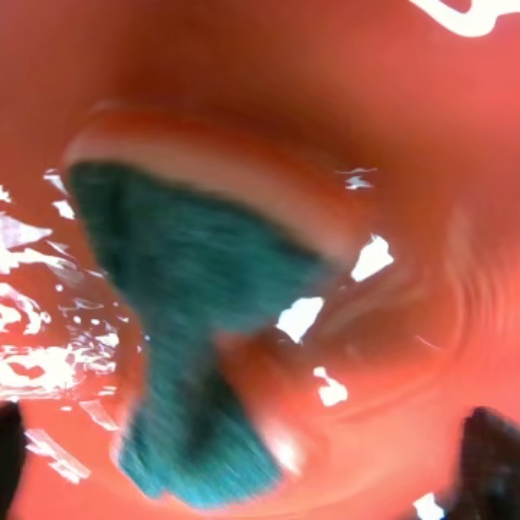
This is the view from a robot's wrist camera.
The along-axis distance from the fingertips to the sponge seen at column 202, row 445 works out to 1.1 centimetres.
